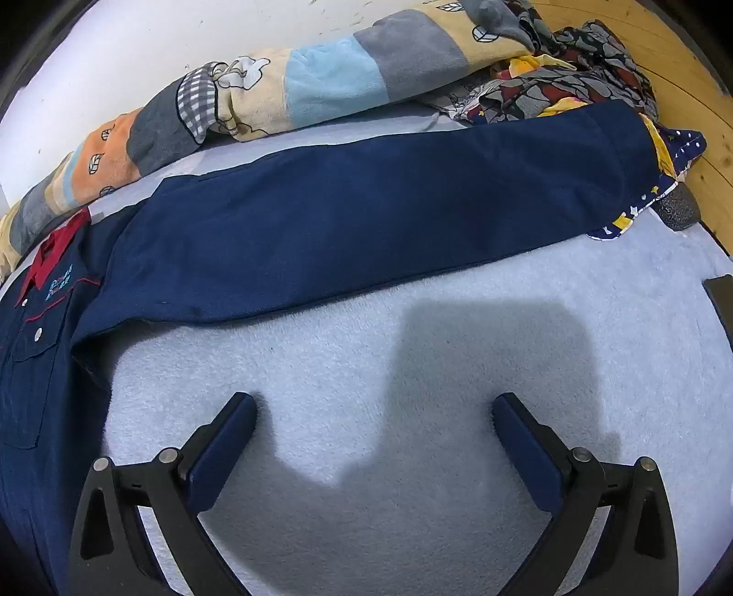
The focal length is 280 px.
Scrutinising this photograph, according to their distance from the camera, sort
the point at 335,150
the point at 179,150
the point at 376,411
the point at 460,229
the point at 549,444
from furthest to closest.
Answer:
the point at 179,150 → the point at 335,150 → the point at 460,229 → the point at 376,411 → the point at 549,444

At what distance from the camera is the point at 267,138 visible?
312mm

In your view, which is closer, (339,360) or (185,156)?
(339,360)

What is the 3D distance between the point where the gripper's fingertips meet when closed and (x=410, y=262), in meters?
0.07

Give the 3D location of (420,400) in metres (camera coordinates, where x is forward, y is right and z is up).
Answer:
(0.099, 0.018, -0.033)

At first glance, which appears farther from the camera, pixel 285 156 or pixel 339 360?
pixel 285 156

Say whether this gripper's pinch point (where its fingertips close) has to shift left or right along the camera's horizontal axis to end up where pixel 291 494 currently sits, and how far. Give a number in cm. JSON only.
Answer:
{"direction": "left", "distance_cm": 2.8}

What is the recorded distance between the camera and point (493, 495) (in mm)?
76

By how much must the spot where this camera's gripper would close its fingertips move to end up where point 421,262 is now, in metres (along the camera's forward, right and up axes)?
(0.012, 0.024, 0.062)

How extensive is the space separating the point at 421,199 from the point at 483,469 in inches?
6.14

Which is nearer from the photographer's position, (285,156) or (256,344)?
(256,344)

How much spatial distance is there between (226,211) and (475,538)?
228mm

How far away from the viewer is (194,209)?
0.605 ft

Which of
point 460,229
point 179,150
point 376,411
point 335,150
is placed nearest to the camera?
point 376,411

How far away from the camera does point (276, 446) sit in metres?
0.09

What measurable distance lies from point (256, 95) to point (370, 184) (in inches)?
10.76

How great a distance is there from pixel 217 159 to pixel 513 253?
34.7 cm

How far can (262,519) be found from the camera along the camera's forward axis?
72 mm

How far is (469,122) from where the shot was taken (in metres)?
0.30

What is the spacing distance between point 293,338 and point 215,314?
0.04 metres

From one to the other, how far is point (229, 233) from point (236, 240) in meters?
0.01

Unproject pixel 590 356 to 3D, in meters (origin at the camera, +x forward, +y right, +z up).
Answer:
(0.105, 0.106, -0.021)

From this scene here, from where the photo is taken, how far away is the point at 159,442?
85 mm

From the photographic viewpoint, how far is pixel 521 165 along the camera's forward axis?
7.62 inches

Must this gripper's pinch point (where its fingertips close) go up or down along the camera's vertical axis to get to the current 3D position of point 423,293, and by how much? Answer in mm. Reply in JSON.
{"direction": "up", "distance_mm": 45}

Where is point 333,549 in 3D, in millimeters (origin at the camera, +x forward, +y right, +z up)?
(67, -12, -77)

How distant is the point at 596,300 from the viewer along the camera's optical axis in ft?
0.41
